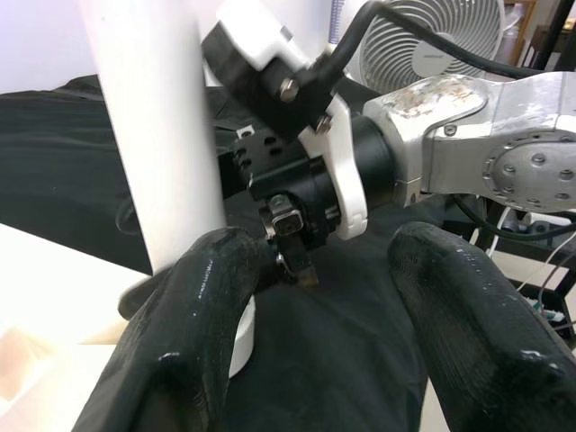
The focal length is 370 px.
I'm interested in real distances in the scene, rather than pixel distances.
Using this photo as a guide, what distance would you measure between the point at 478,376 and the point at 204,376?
0.05m

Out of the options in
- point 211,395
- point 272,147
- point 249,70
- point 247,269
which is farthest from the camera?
point 272,147

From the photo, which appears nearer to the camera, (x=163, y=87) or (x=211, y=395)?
(x=211, y=395)

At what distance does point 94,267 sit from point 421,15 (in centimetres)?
55.3

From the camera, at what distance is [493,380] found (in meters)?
0.06

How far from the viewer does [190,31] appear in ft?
0.47

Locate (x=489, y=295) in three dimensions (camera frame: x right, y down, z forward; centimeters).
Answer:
(3.5, 1.4, 6.4)

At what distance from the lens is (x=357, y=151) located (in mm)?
183

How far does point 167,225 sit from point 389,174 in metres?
0.11

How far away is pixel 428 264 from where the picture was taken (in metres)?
0.08

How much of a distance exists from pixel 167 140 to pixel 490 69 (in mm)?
169

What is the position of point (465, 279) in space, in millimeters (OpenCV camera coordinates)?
(33, 12, 69)

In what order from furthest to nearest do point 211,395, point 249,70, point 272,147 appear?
point 272,147, point 249,70, point 211,395

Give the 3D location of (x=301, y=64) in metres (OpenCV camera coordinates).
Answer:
(0.004, -0.055, 0.133)

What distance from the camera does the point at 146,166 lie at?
158 mm

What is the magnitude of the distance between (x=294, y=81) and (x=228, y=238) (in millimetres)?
73

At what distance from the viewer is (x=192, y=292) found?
6.7 cm

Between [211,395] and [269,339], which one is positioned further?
[269,339]

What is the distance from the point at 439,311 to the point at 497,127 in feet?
0.43

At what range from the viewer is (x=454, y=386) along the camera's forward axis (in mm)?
68

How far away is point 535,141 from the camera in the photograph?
164mm

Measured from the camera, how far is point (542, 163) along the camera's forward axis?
0.547 feet
